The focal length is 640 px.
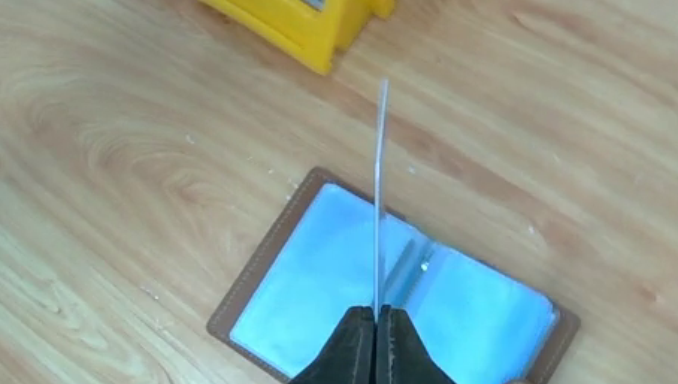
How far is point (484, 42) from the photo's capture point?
0.356m

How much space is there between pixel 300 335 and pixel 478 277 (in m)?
0.091

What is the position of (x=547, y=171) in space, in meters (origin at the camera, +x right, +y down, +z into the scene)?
(0.108, -0.011, 0.328)

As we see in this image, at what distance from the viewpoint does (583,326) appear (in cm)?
30.1

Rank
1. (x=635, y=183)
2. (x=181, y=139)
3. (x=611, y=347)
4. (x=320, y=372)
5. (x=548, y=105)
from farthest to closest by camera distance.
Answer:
1. (x=181, y=139)
2. (x=548, y=105)
3. (x=635, y=183)
4. (x=611, y=347)
5. (x=320, y=372)

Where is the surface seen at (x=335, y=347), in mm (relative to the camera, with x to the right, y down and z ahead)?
(-1, 28, 115)

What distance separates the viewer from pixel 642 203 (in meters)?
0.314

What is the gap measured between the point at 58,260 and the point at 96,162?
0.059 metres

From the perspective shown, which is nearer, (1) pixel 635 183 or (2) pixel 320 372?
(2) pixel 320 372

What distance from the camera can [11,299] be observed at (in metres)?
0.359

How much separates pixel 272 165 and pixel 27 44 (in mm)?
179

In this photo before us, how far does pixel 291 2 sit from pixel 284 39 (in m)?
0.019

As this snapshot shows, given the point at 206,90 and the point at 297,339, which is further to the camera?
the point at 206,90

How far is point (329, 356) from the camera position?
109 mm

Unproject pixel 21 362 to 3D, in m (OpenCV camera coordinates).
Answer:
(-0.171, 0.092, 0.346)

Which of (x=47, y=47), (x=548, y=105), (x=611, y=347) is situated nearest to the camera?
(x=611, y=347)

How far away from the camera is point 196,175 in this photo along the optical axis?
0.362 meters

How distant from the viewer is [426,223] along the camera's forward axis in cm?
33.0

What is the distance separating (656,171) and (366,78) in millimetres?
160

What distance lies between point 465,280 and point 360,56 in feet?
0.464

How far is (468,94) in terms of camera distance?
34.8 centimetres

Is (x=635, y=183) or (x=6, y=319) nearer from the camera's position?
(x=635, y=183)

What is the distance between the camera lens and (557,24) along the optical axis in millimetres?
352
